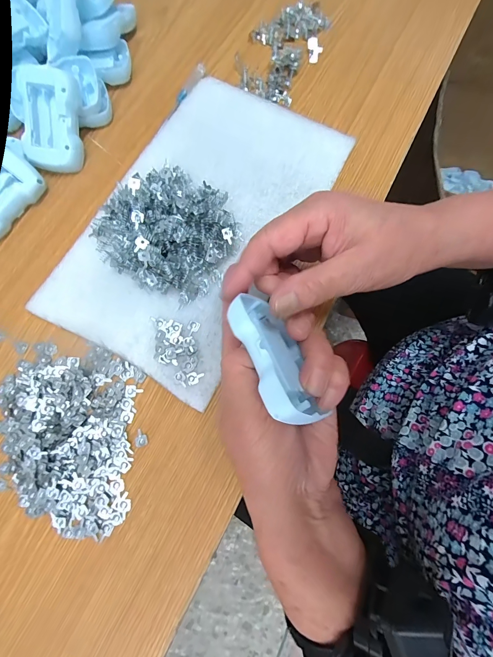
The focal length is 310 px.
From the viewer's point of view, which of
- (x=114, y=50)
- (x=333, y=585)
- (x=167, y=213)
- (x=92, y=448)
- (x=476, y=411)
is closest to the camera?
(x=333, y=585)

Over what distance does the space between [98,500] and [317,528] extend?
169 millimetres

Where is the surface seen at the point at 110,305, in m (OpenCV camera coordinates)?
(-0.121, -0.021, 0.275)

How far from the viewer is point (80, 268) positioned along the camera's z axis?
28.5 centimetres

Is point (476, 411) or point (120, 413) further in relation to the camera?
point (120, 413)

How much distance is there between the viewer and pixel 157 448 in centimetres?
25.2

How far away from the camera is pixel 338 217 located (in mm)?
187

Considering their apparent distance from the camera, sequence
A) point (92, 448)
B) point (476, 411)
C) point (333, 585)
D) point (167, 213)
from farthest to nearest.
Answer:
1. point (167, 213)
2. point (92, 448)
3. point (476, 411)
4. point (333, 585)

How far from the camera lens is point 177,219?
272mm

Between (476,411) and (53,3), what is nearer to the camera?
(476,411)

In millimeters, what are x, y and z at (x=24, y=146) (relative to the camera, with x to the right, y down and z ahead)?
(-217, -177, 302)

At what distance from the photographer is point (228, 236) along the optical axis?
0.276m

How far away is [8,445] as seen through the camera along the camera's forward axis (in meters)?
0.254

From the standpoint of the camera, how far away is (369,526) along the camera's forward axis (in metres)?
0.291

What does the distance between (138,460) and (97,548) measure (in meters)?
0.069

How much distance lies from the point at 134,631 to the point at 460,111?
4.528 ft

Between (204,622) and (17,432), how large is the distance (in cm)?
97.3

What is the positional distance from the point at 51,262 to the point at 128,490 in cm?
21.9

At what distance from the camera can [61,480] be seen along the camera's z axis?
241mm

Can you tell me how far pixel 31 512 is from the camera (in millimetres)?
242

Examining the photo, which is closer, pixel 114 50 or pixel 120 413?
pixel 120 413

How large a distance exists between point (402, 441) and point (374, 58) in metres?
0.429

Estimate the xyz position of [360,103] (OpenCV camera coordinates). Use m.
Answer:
(0.126, -0.250, 0.341)
